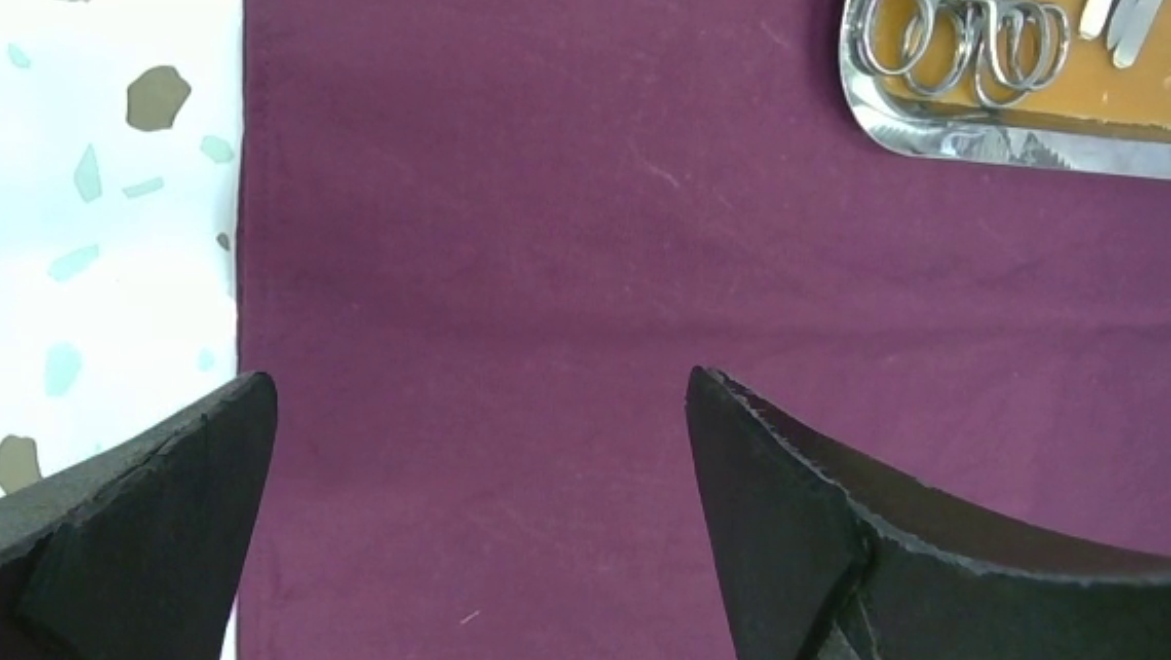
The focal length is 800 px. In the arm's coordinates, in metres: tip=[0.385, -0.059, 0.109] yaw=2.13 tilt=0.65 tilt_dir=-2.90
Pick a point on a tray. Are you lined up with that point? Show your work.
Tray: at (1104, 118)
Going straight down, the gripper lands at: (422, 259)
Offset right in the picture ≈ 0.240 m
Offset up in the picture ≈ 0.041 m
Picture right, in the arm's axes = (cos(yaw), sin(yaw)) = (cos(2.13), sin(2.13)) = (-0.531, 0.848)
Picture up, in the arm's axes = (-sin(yaw), cos(yaw)) = (-0.848, -0.531)
Move = offset right × picture right + offset up × picture up = 0.240 × (-0.531, 0.848) + 0.041 × (-0.848, -0.531) = (-0.162, 0.182) m
Goal = tip + move = (0.385, -0.059) + (-0.162, 0.182) = (0.223, 0.123) m
Length of the move = √((-0.162)² + 0.182²) = 0.244 m
Lined up (within 0.02 m)? 0.244 ≥ 0.02, so no
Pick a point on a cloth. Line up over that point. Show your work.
Cloth: at (561, 167)
Going straight down, the gripper lands at: (422, 259)
Offset right in the picture ≈ 0.042 m
Offset up in the picture ≈ 0.027 m
Picture right, in the arm's axes = (cos(yaw), sin(yaw)) = (cos(2.13), sin(2.13)) = (-0.531, 0.848)
Picture up, in the arm's axes = (-sin(yaw), cos(yaw)) = (-0.848, -0.531)
Move = offset right × picture right + offset up × picture up = 0.042 × (-0.531, 0.848) + 0.027 × (-0.848, -0.531) = (-0.045, 0.021) m
Goal = tip + move = (0.385, -0.059) + (-0.045, 0.021) = (0.340, -0.038) m
Length of the move = √((-0.045)² + 0.021²) = 0.050 m
Lined up before the move (within 0.02 m)? 0.050 ≥ 0.02, so no
